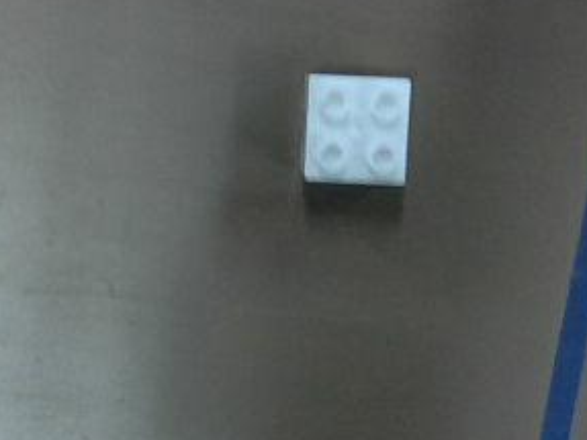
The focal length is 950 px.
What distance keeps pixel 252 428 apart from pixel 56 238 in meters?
0.096

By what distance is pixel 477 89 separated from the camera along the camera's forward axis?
0.322 meters

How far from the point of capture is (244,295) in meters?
0.327

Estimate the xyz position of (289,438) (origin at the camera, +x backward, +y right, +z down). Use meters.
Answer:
(-0.335, -0.002, 0.078)

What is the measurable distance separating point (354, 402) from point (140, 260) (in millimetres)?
90

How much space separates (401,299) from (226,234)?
0.065 metres

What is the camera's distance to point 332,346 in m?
0.332

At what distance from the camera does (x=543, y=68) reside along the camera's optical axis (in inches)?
12.67

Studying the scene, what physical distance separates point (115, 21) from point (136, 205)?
61mm

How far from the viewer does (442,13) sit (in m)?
0.318

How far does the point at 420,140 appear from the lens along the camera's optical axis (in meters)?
0.323

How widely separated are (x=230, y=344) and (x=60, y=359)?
5.9 centimetres

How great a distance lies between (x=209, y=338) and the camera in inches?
12.94

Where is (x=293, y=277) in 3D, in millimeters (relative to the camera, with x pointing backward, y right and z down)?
(-328, 0, 20)

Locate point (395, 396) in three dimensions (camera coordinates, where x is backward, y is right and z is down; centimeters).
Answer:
(-33.5, 3.6, 6.2)

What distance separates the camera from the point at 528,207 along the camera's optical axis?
0.328 m

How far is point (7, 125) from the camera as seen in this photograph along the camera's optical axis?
1.031ft

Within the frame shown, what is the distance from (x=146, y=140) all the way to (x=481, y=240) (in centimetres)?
11.9
